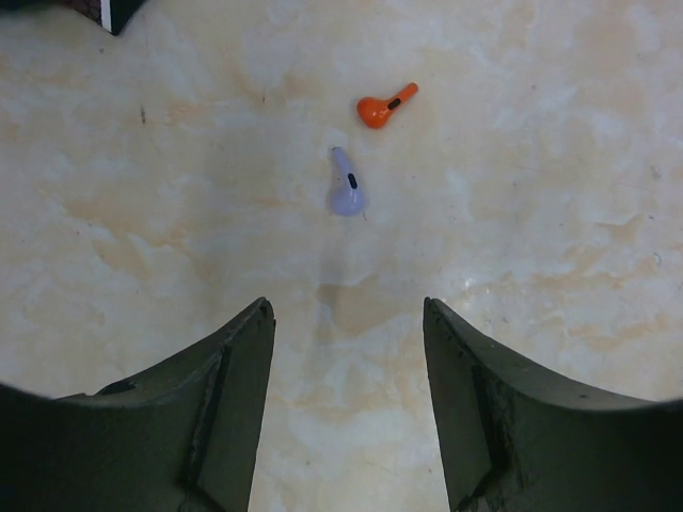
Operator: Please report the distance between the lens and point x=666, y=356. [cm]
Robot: 22.6
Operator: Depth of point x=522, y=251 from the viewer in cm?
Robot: 21.5
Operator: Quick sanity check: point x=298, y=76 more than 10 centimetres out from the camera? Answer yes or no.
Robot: Yes
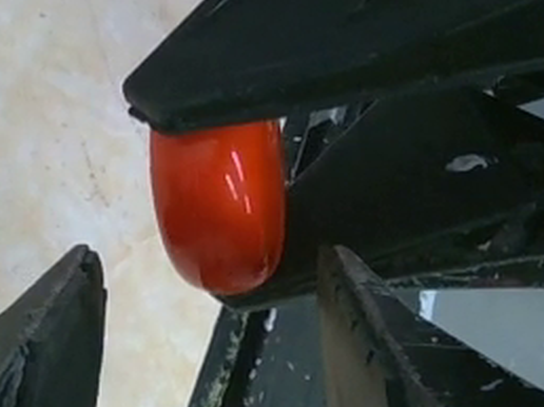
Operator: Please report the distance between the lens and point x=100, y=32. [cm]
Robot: 40.2
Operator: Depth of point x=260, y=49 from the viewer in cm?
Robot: 12.9
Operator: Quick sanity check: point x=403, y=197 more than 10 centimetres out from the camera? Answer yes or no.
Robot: Yes
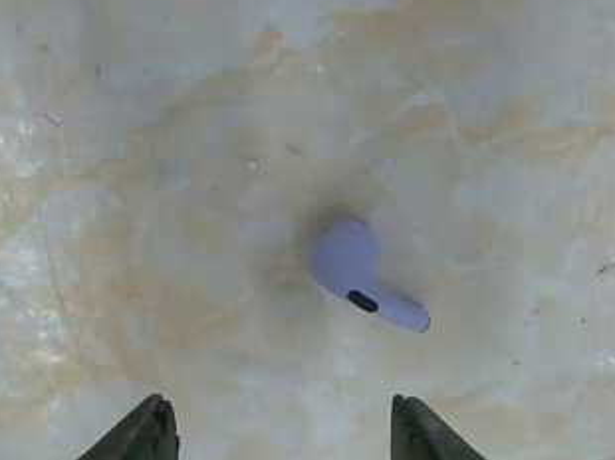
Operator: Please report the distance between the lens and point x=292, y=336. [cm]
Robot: 18.4
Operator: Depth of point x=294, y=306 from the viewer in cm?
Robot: 18.2
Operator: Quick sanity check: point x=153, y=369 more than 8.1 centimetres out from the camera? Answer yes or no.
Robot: Yes
